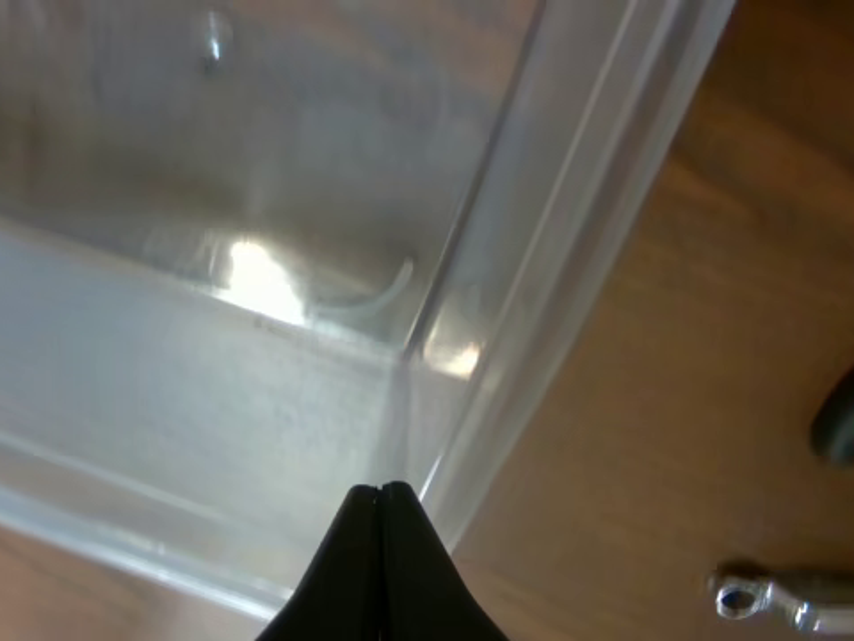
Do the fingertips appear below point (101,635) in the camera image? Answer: no
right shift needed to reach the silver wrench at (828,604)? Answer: yes
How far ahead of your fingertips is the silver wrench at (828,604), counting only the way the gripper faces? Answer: 72 millimeters
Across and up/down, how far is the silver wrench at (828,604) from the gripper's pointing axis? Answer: 162 millimeters to the right, then 105 millimeters down
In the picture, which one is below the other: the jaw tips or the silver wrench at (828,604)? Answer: the silver wrench at (828,604)
